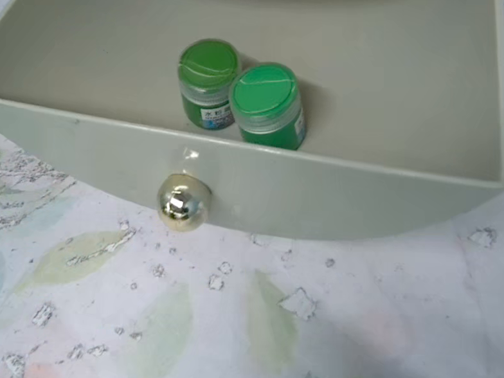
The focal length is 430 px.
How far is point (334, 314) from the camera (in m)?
0.205
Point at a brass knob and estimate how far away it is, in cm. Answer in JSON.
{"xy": [183, 196], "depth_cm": 17.5}
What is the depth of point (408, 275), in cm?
20.8
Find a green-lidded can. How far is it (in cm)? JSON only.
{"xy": [265, 99], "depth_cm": 20.5}
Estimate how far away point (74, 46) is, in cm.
24.3
